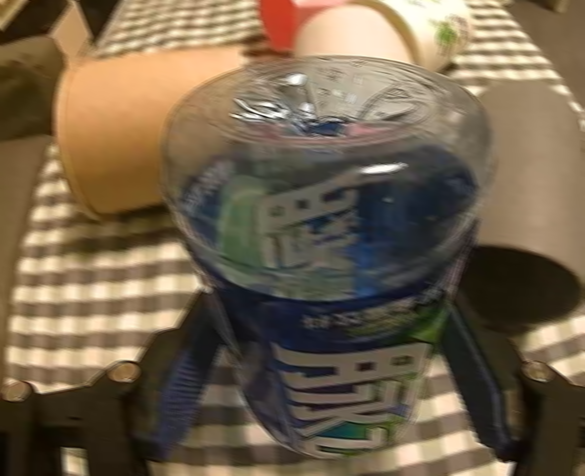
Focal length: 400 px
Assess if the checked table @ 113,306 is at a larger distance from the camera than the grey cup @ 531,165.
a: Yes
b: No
a
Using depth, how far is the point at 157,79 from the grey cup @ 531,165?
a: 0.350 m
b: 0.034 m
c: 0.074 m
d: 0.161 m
d
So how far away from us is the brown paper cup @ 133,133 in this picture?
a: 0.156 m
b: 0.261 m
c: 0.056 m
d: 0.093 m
a
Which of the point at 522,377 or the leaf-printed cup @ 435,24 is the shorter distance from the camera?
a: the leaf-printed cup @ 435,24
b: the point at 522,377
b
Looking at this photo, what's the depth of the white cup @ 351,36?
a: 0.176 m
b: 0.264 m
a
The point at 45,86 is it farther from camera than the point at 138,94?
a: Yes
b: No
a
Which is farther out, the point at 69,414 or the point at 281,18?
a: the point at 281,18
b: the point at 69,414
a
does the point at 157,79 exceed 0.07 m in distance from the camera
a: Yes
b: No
a
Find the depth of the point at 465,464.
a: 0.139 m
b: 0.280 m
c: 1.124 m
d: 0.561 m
a
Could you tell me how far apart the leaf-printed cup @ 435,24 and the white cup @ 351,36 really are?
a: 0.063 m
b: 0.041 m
a
